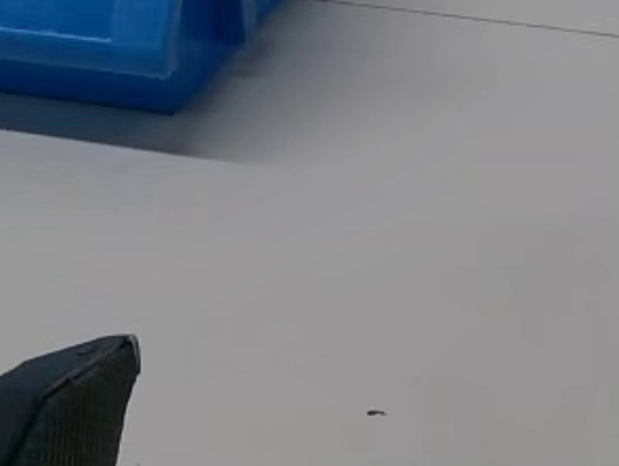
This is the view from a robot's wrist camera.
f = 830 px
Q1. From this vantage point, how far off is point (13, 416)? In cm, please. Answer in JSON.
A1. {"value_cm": 7.3}

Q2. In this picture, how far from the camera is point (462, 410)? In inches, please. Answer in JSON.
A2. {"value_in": 5.7}

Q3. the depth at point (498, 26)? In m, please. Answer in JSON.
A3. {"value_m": 0.284}

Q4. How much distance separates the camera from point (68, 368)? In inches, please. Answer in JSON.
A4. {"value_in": 3.3}

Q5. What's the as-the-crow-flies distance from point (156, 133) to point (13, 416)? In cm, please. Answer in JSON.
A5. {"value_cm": 16.2}

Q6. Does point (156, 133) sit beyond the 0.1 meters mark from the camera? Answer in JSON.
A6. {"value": true}

